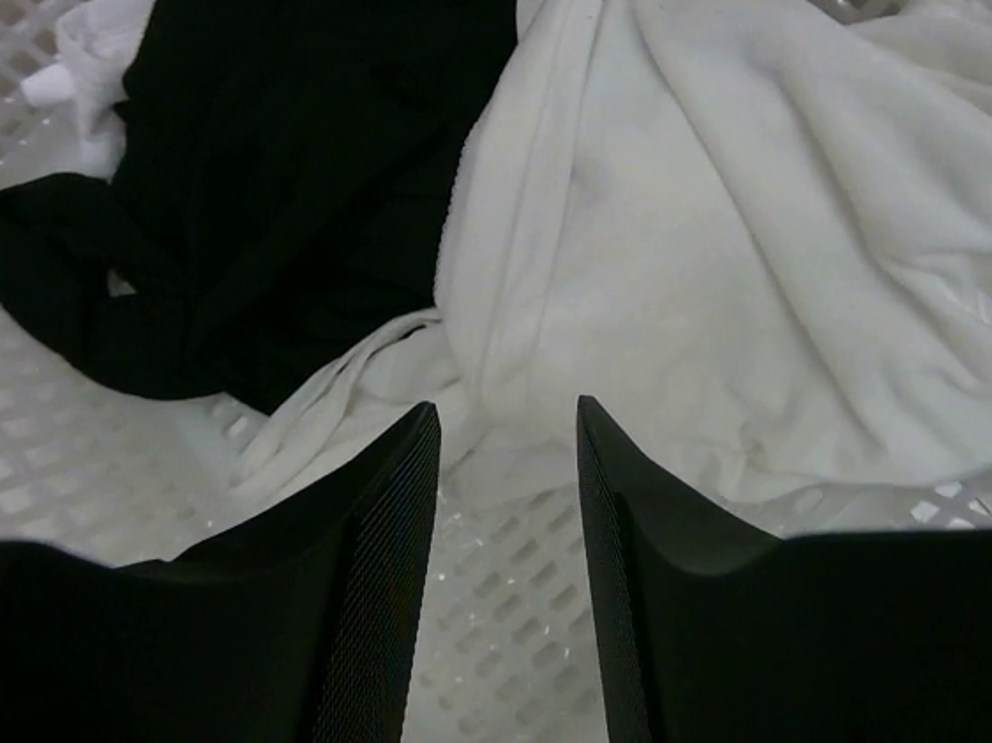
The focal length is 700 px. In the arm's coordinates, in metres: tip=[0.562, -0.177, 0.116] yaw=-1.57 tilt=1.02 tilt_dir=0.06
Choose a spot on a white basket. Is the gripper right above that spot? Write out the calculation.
White basket: at (76, 465)
Spot straight below the gripper: (522, 417)
Offset right in the picture: about -0.129 m
Offset up in the picture: about -0.012 m
Picture right, in the arm's axes = (cos(yaw), sin(yaw)) = (cos(-1.57), sin(-1.57)) = (0.001, -1.000)
Picture up, in the arm's axes = (-sin(yaw), cos(yaw)) = (1.000, 0.001)
Move = offset right * picture right + offset up * picture up = -0.129 * (0.001, -1.000) + (-0.012) * (1.000, 0.001) = (-0.012, 0.129) m
Target = tip + move = (0.562, -0.177) + (-0.012, 0.129) = (0.550, -0.048) m
Distance to move = sqrt((-0.012)^2 + 0.129^2) = 0.130 m
Lined up (within 0.02 m)? 0.130 >= 0.02, so no
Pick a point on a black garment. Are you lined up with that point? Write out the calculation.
Black garment: at (327, 45)
Spot straight below the gripper: (522, 417)
Offset right in the picture: about -0.043 m
Offset up in the picture: about 0.090 m
Picture right, in the arm's axes = (cos(yaw), sin(yaw)) = (cos(-1.57), sin(-1.57)) = (0.001, -1.000)
Picture up, in the arm's axes = (-sin(yaw), cos(yaw)) = (1.000, 0.001)
Move = offset right * picture right + offset up * picture up = -0.043 * (0.001, -1.000) + 0.090 * (1.000, 0.001) = (0.090, 0.043) m
Target = tip + move = (0.562, -0.177) + (0.090, 0.043) = (0.652, -0.134) m
Distance to move = sqrt(0.090^2 + 0.043^2) = 0.100 m
Lined up (within 0.02 m)? 0.100 >= 0.02, so no
